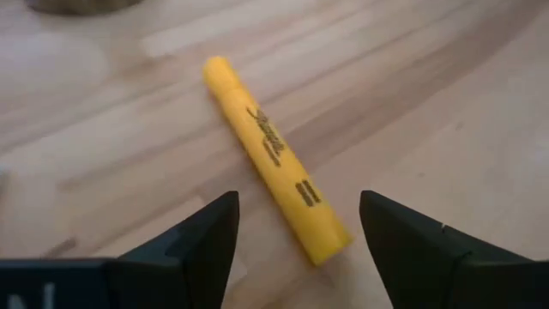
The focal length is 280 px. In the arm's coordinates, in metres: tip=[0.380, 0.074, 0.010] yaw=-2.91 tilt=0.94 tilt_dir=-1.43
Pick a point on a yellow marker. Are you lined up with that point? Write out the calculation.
Yellow marker: pixel (322, 235)
Going straight down, the gripper lands at: (301, 207)
Gap right in the picture ≈ 0.008 m
Gap up in the picture ≈ -0.011 m
Picture right, in the arm's axes = (cos(yaw), sin(yaw)) = (cos(-2.91), sin(-2.91)) = (-0.973, -0.230)
Picture up, in the arm's axes = (-sin(yaw), cos(yaw)) = (0.230, -0.973)
Move = gap right × picture right + gap up × picture up = 0.008 × (-0.973, -0.230) + (-0.011) × (0.230, -0.973) = (-0.010, 0.009) m
New position = tip + move = (0.380, 0.074) + (-0.010, 0.009) = (0.370, 0.083) m
Length of the move = √((-0.010)² + 0.009²) = 0.013 m
Lined up (within 0.02 m)? 0.013 < 0.02, so yes
